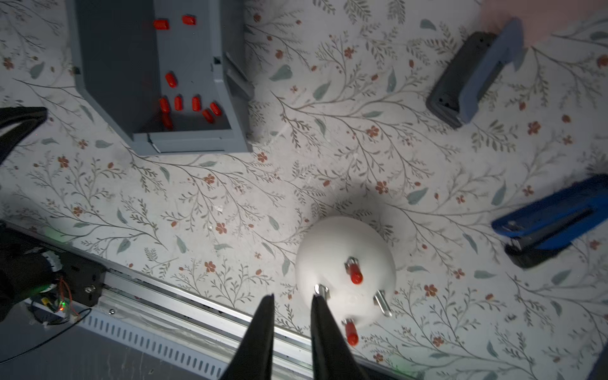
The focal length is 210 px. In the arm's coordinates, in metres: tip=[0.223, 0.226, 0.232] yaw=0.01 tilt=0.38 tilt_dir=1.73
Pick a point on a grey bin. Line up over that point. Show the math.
Grey bin: at (125, 54)
Going straight down, the gripper lands at: (305, 208)
Offset right in the picture ≈ -0.220 m
Offset up in the picture ≈ 0.184 m
Picture right, in the arm's axes = (cos(yaw), sin(yaw)) = (cos(0.01), sin(0.01)) = (1.000, 0.010)
Picture up, in the arm's axes = (-sin(yaw), cos(yaw)) = (-0.010, 1.000)
Move = offset right · picture right + offset up · picture up = -0.220 · (1.000, 0.010) + 0.184 · (-0.010, 1.000) = (-0.222, 0.182) m
Target = tip + move = (0.223, 0.226) + (-0.222, 0.182) = (0.001, 0.408) m
Distance to move = √((-0.222)² + 0.182²) = 0.287 m
Already lined up (within 0.02 m)? 0.287 ≥ 0.02, so no
